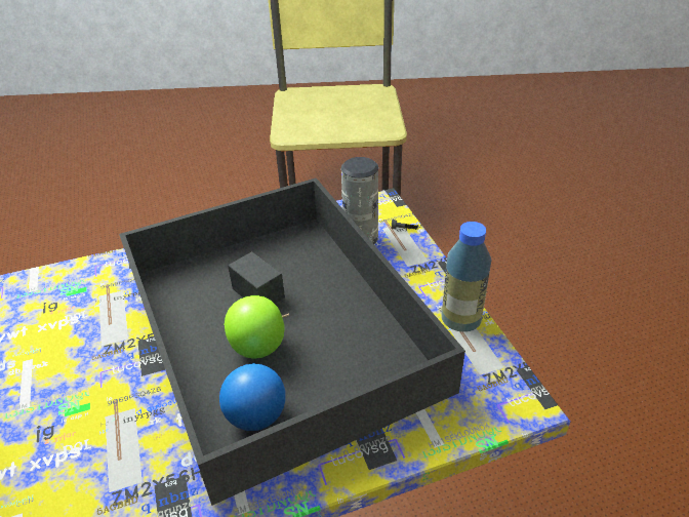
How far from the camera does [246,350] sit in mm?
713

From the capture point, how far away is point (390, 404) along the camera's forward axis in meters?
0.652

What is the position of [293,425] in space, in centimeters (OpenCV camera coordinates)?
(-5.0, 16.4, 59.4)

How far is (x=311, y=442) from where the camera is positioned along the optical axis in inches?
24.61

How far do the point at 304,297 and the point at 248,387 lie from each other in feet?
0.727

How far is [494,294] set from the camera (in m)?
2.003

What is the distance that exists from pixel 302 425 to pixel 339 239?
36.1 cm

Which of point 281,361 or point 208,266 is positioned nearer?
point 281,361

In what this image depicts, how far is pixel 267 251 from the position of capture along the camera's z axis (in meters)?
0.914

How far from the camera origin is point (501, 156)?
268.4cm

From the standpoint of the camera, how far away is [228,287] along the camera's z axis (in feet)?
2.805

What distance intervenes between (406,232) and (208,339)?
1.151 feet

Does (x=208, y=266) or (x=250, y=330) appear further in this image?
(x=208, y=266)

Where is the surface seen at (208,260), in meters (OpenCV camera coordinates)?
(-0.204, 0.002, 0.904)

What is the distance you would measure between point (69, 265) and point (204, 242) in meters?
0.207

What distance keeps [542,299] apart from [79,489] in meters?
1.646

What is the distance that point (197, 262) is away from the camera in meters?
0.901

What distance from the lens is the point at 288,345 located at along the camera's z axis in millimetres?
768

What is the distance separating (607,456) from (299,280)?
3.626ft

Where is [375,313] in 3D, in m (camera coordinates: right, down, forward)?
(0.042, 0.074, 0.807)
